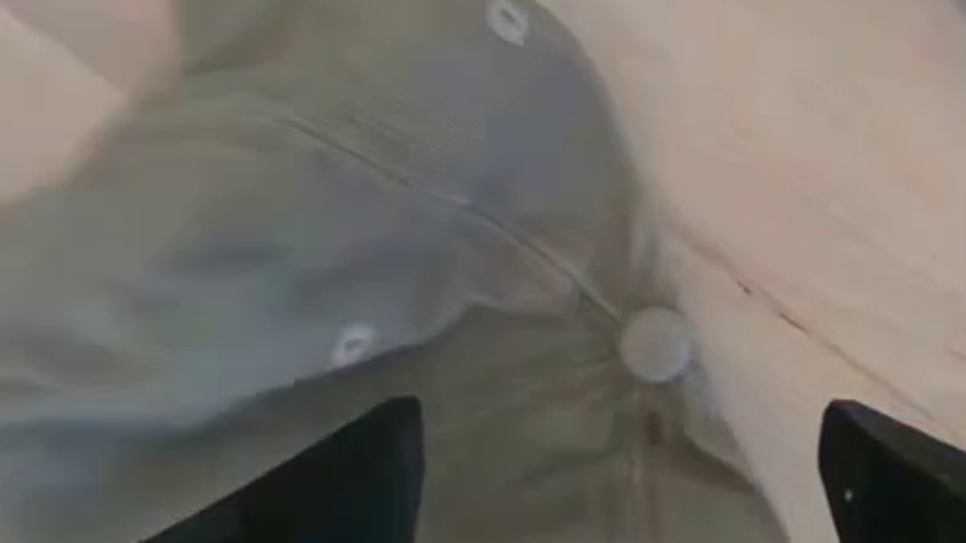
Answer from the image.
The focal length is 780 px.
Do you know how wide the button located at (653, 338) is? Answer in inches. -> 0.7 in, roughly.
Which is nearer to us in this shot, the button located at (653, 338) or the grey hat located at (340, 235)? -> The closer one is the grey hat.
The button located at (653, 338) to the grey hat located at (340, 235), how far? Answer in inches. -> The distance is about 2.8 in.
